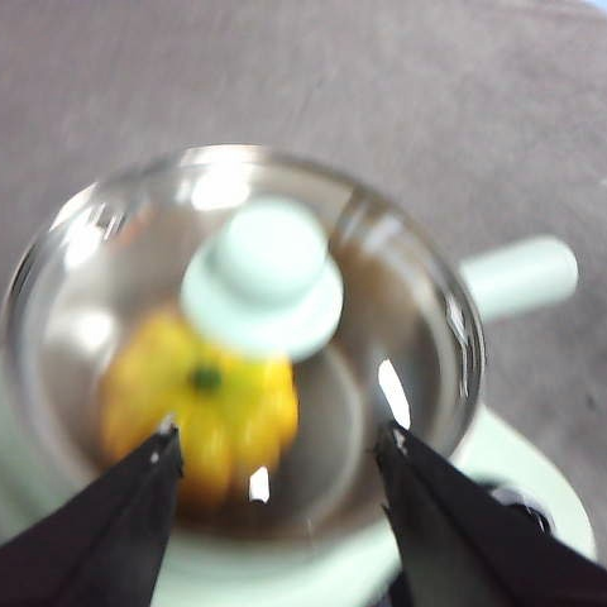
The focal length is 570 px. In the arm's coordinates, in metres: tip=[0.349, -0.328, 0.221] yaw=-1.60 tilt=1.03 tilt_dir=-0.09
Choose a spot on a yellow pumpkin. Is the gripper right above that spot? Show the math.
Yellow pumpkin: at (230, 404)
Spot straight below the gripper: (260, 555)
Offset right in the picture ≈ -0.013 m
Offset up in the picture ≈ 0.052 m
Picture right, in the arm's axes = (cos(yaw), sin(yaw)) = (cos(-1.60), sin(-1.60)) = (-0.029, -1.000)
Picture up, in the arm's axes = (-sin(yaw), cos(yaw)) = (1.000, -0.029)
Move = offset right × picture right + offset up × picture up = -0.013 × (-0.029, -1.000) + 0.052 × (1.000, -0.029) = (0.052, 0.011) m
Target = tip + move = (0.349, -0.328) + (0.052, 0.011) = (0.401, -0.317) m
Length of the move = √(0.052² + 0.011²) = 0.053 m
Lined up (within 0.02 m)? 0.053 ≥ 0.02, so no
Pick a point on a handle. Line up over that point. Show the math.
Handle: at (515, 278)
Spot straight below the gripper: (260, 555)
Offset right in the picture ≈ 0.110 m
Offset up in the picture ≈ 0.113 m
Picture right, in the arm's axes = (cos(yaw), sin(yaw)) = (cos(-1.60), sin(-1.60)) = (-0.029, -1.000)
Picture up, in the arm's axes = (-sin(yaw), cos(yaw)) = (1.000, -0.029)
Move = offset right × picture right + offset up × picture up = 0.110 × (-0.029, -1.000) + 0.113 × (1.000, -0.029) = (0.110, -0.113) m
Target = tip + move = (0.349, -0.328) + (0.110, -0.113) = (0.459, -0.441) m
Length of the move = √(0.110² + (-0.113)²) = 0.158 m
Already lined up (within 0.02 m)? 0.158 ≥ 0.02, so no
